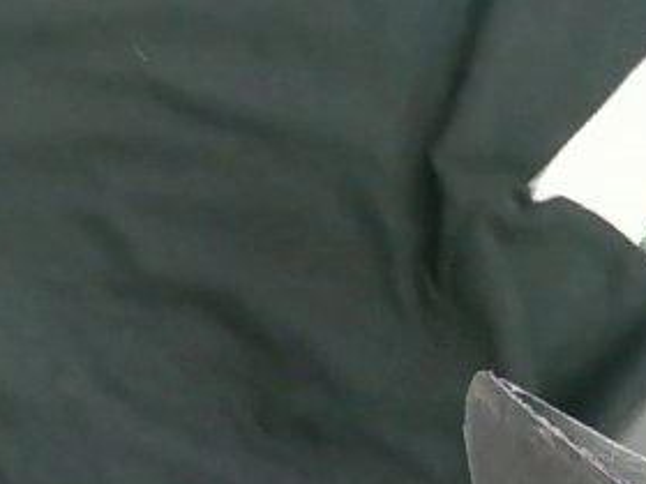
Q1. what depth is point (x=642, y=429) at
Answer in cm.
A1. 35.1

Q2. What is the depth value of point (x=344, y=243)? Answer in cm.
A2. 35.4

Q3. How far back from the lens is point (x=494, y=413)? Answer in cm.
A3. 13.6

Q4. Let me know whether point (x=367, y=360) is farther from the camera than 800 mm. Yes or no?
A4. No.

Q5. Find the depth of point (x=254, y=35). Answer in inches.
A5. 14.2

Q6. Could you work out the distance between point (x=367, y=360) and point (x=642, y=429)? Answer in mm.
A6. 105

